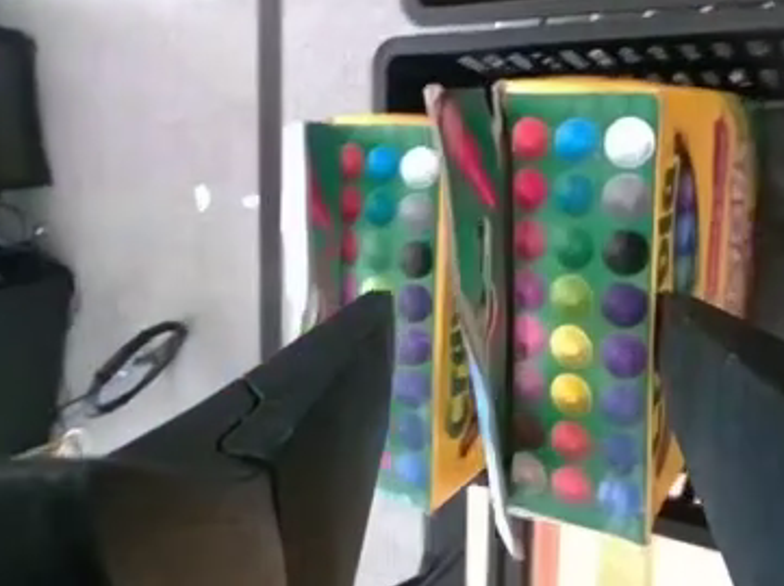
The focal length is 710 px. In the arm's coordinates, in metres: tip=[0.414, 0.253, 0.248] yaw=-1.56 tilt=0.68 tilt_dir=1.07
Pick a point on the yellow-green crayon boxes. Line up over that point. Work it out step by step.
Yellow-green crayon boxes: at (580, 309)
Where the gripper would land: (549, 322)
Gap right in the image ~ 0.005 m
Gap up in the image ~ 0.003 m
Image right, in the arm's axes = (cos(yaw), sin(yaw)) = (cos(-1.56), sin(-1.56)) = (0.011, -1.000)
Image up, in the arm's axes = (-sin(yaw), cos(yaw)) = (1.000, 0.011)
Move = gap right * image right + gap up * image up = 0.005 * (0.011, -1.000) + 0.003 * (1.000, 0.011) = (0.003, -0.005) m
Target = tip + move = (0.414, 0.253) + (0.003, -0.005) = (0.417, 0.248) m
Distance to move = sqrt(0.003**2 + (-0.005)**2) = 0.006 m
Lined up already (within 0.02 m)? 0.006 < 0.02, so yes
